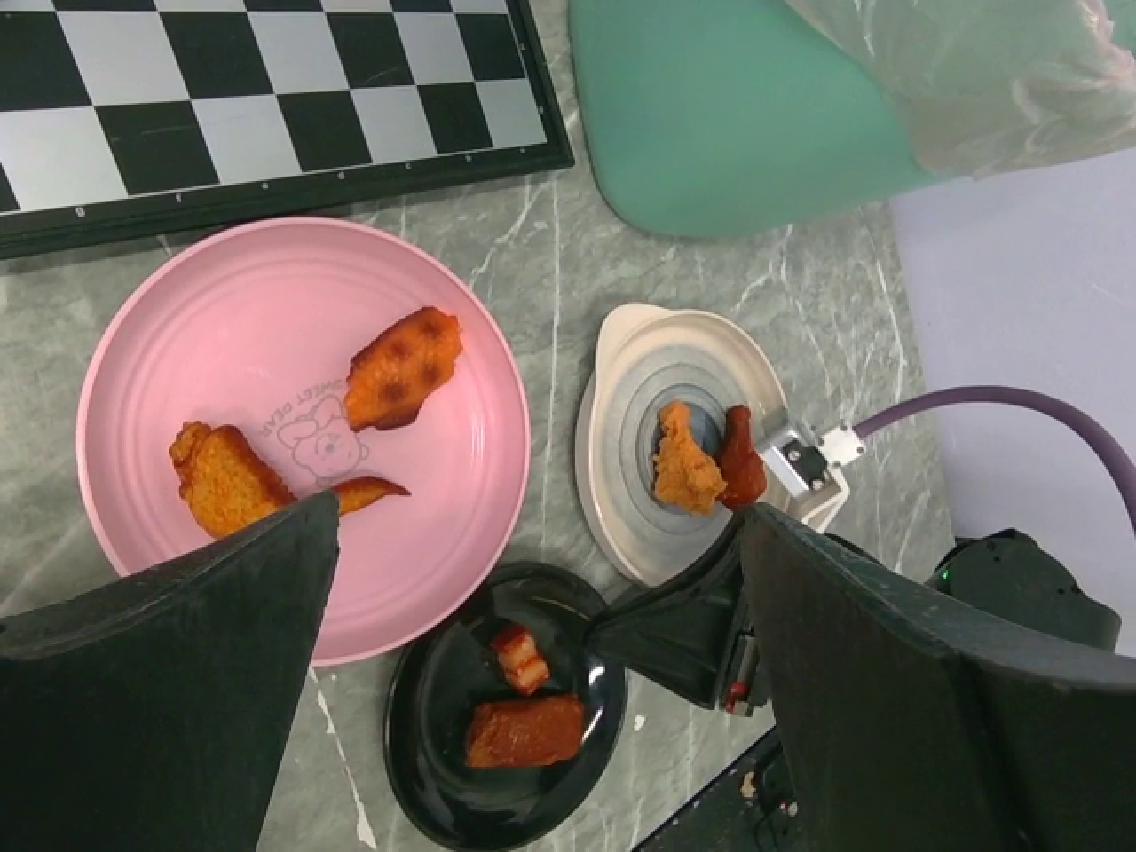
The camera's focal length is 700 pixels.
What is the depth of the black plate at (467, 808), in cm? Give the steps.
Real span ≈ 12.8 cm
Edge pixels: (404, 807), (583, 648)
Apparent span = sqrt((583 - 404)^2 + (807 - 648)^2) = 239 px
Distance = focal length * real span / apparent span = 700 * 12.8 / 239 = 37.5 cm
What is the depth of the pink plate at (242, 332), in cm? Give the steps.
Real span ≈ 19.7 cm
Edge pixels: (104, 336), (513, 522)
Apparent span = sqrt((513 - 104)^2 + (522 - 336)^2) = 449 px
Distance = focal length * real span / apparent span = 700 * 19.7 / 449 = 30.7 cm
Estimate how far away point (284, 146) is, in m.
0.309
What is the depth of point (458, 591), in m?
0.344
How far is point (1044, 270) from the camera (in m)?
0.596
